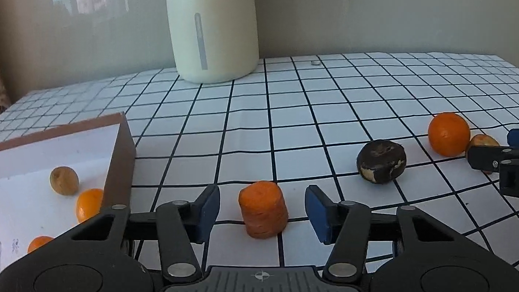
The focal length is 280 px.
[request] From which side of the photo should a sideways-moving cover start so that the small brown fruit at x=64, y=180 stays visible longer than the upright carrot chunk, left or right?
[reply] right
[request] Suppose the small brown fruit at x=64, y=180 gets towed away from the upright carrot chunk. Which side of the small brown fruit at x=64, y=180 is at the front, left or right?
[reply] left
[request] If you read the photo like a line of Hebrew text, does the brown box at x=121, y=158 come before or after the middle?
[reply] after
